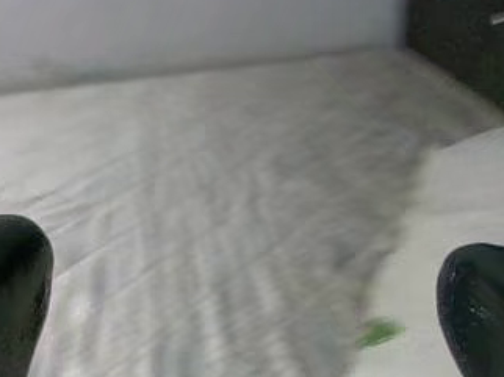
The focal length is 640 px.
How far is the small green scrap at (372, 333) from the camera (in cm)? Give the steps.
Physical span: about 3.4 cm
Endpoints: (360, 340), (396, 322)
Span in pixels = sqrt((396 - 360)^2 + (340 - 322)^2) = 40 px
Distance = focal length * physical span / span in pixels = 640 * 3.4 / 40 = 54.4 cm
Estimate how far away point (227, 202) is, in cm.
93.4
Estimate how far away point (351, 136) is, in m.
1.086
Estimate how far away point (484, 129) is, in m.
1.063
